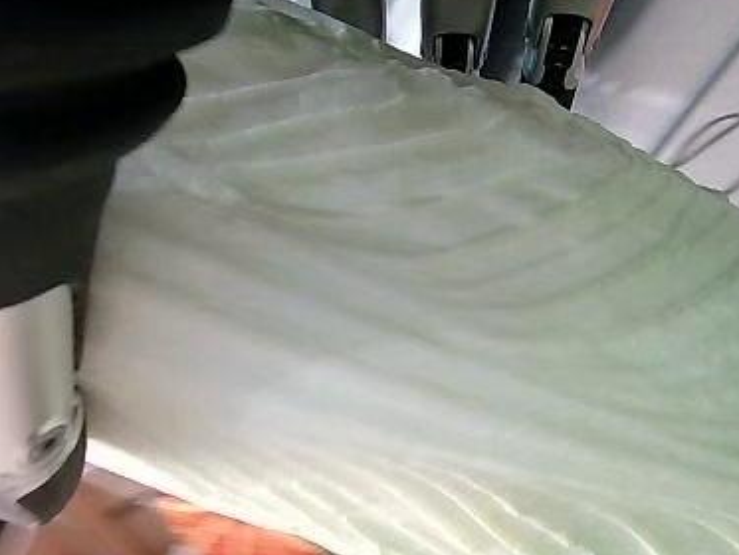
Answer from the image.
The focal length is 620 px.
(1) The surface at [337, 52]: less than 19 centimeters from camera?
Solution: Yes.
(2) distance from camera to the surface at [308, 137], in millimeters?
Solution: Roughly 91 millimeters.
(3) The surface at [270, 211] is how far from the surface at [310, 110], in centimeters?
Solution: Roughly 1.6 centimeters.
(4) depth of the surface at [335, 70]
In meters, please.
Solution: Roughly 0.095 meters.
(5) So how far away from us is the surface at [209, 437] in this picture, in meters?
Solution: Roughly 0.093 meters.
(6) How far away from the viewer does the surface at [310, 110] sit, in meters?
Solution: Roughly 0.092 meters.
